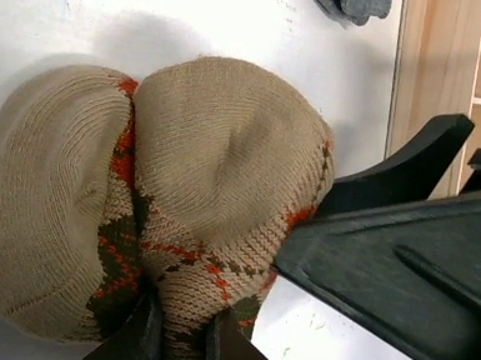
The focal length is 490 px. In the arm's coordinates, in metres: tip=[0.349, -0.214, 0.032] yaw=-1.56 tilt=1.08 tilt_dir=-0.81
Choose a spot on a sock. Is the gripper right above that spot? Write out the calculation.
Sock: pixel (50, 251)
Going straight down, the gripper lands at: (191, 303)
Error right in the image ~ -0.046 m
Error up in the image ~ 0.024 m
Image right, in the arm's axes = (cos(yaw), sin(yaw)) = (cos(-1.56), sin(-1.56)) = (0.011, -1.000)
Image up, in the arm's axes = (-sin(yaw), cos(yaw)) = (1.000, 0.011)
Move = error right * image right + error up * image up = -0.046 * (0.011, -1.000) + 0.024 * (1.000, 0.011) = (0.023, 0.046) m
Target = tip + move = (0.349, -0.214) + (0.023, 0.046) = (0.372, -0.168) m
Length of the move = sqrt(0.023**2 + 0.046**2) = 0.051 m
Lined up (within 0.02 m)? 0.051 >= 0.02, so no
